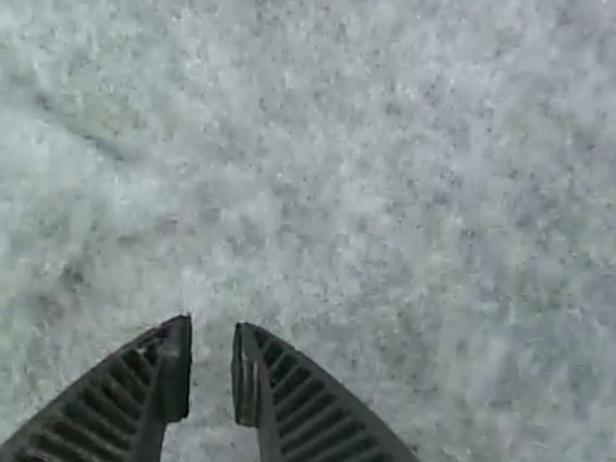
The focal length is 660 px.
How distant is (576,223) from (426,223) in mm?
34

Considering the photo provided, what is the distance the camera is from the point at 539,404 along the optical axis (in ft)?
0.484

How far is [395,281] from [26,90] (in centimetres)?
8.9

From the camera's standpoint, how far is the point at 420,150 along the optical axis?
0.149 meters

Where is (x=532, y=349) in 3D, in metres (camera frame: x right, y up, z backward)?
(0.048, -0.026, -0.149)

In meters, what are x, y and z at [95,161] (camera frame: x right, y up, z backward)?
(-0.045, 0.015, -0.137)

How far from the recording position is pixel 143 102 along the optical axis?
139 mm

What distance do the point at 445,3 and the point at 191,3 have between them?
0.058 m

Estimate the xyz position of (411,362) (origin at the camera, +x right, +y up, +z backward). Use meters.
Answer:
(0.022, -0.028, -0.144)

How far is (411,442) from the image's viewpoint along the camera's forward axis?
0.470ft

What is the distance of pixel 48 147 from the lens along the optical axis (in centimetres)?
13.5

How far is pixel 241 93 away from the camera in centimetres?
14.3

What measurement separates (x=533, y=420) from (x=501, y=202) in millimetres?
47

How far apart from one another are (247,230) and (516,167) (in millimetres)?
62

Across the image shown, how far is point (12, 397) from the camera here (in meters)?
0.129

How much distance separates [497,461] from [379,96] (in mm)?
83

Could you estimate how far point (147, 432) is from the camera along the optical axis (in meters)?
0.101

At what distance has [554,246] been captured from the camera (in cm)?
15.2
